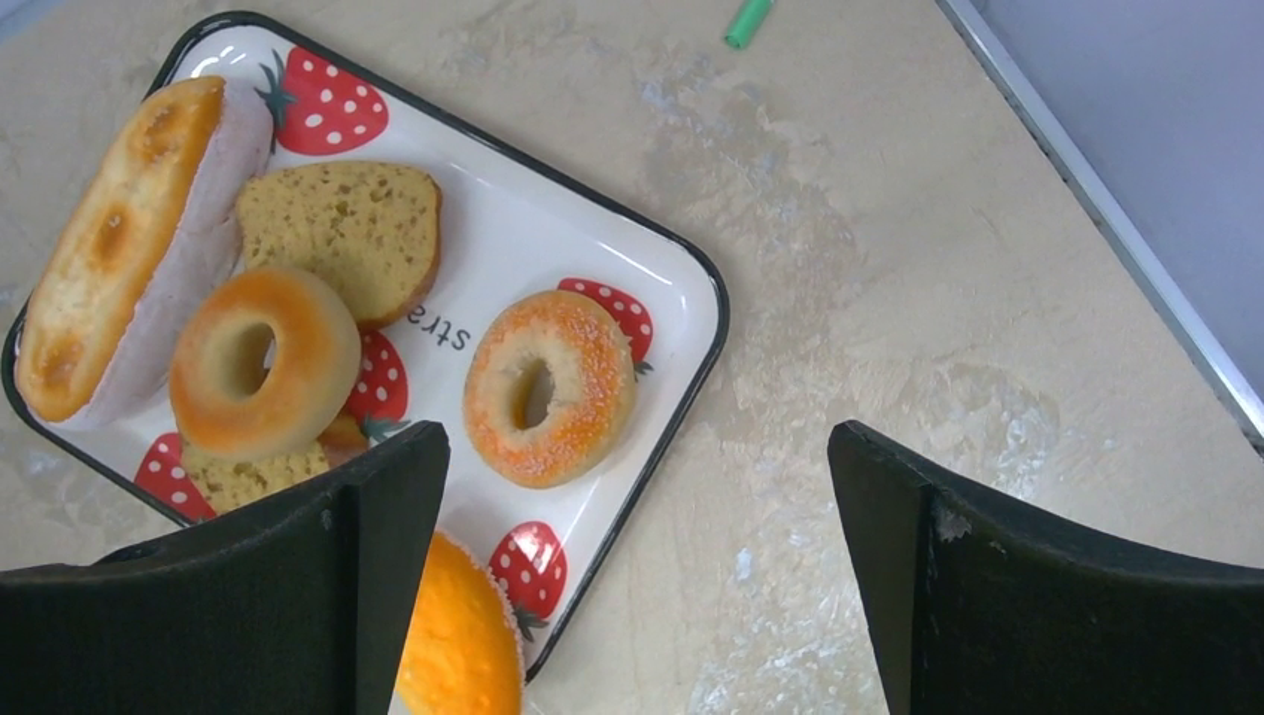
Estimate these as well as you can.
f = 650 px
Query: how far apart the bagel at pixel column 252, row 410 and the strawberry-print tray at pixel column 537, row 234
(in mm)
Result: Straight line: 163 mm.
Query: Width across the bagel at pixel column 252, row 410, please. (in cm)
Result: Something like 8.3 cm.
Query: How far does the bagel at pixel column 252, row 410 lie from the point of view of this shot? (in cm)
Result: Approximately 29.6 cm.
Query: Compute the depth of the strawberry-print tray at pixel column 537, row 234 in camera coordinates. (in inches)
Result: Around 13.8 in.
